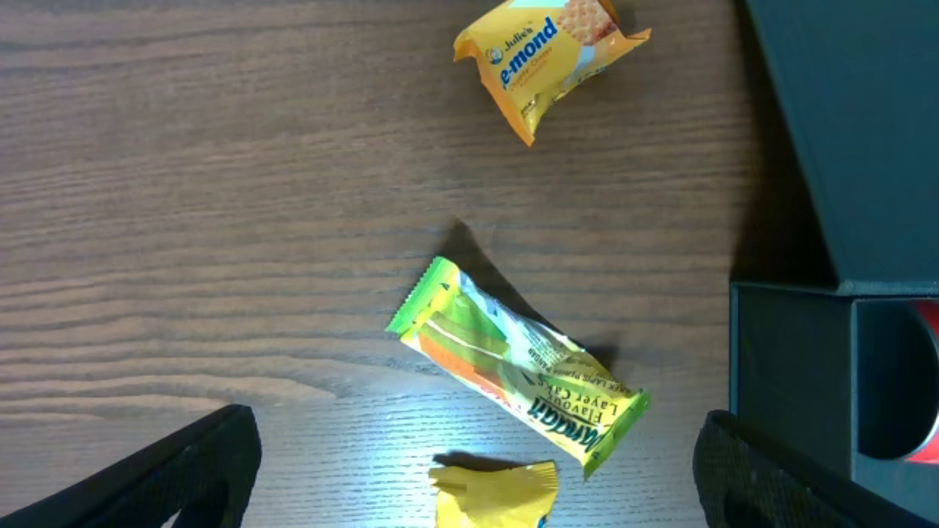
left-right and up-down from the gripper's centerline to the yellow packet seen at [487, 499] (cm; use signs: + is right and down): (0.7, 13.0)
the green packet seen at [517, 361] left-right relation to gripper: right
